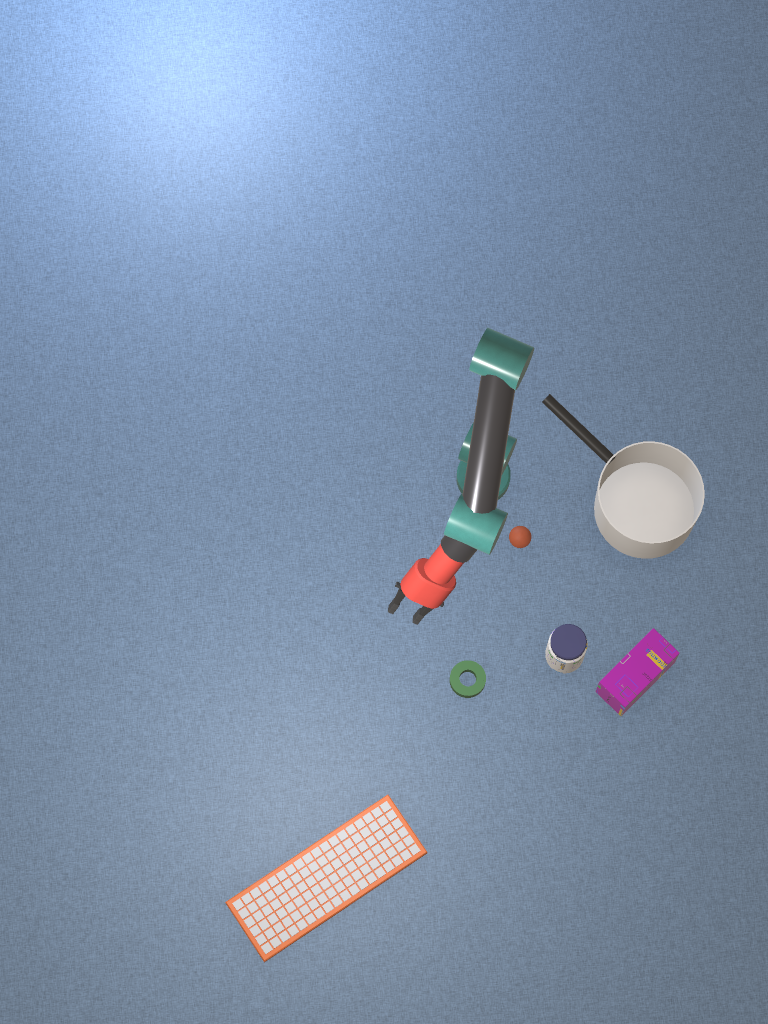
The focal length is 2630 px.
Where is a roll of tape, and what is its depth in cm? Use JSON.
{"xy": [467, 689], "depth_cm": 491.2}
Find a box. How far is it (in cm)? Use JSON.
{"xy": [637, 672], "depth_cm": 486.0}
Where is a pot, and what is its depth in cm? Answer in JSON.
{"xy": [642, 493], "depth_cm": 504.2}
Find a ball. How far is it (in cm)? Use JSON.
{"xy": [520, 537], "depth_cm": 497.5}
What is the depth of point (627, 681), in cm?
485.5
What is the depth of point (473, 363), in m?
4.393
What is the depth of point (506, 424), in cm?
442.2
